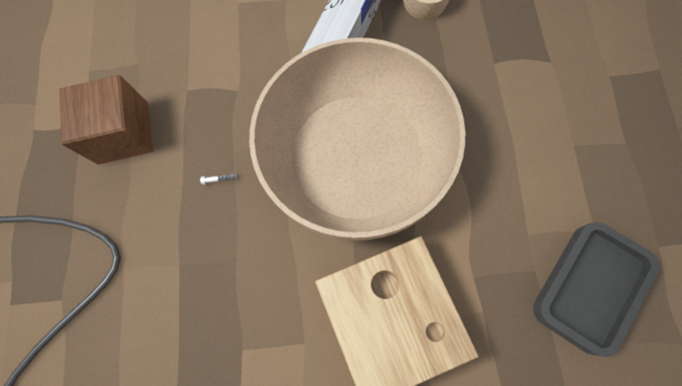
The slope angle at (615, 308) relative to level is 1 degree.
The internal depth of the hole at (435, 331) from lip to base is 0.007 meters.
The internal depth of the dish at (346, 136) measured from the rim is 0.042 meters.
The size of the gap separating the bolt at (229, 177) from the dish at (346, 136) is 0.028 meters.
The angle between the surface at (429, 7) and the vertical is 2 degrees.
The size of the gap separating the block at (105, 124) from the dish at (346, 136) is 0.081 meters.
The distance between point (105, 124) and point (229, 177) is 0.083 meters.
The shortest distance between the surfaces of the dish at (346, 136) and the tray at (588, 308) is 0.084 meters.
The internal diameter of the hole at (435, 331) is 0.011 meters.
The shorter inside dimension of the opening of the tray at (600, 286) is 0.038 meters.
